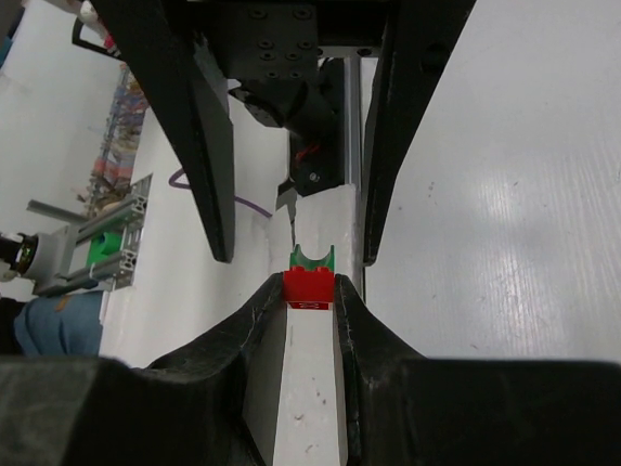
Am I right that the spot at (450, 245) is closer to the camera than the spot at (507, 348), or not?
A. No
B. Yes
A
what is distance of the spot at (314, 66) to the camera
A. 29.5 centimetres
B. 5.3 centimetres
C. 9.4 centimetres
D. 16.7 centimetres
D
Looking at this photo, what's the depth of the spot at (240, 131)?
A. 45.5 centimetres
B. 72.3 centimetres
B
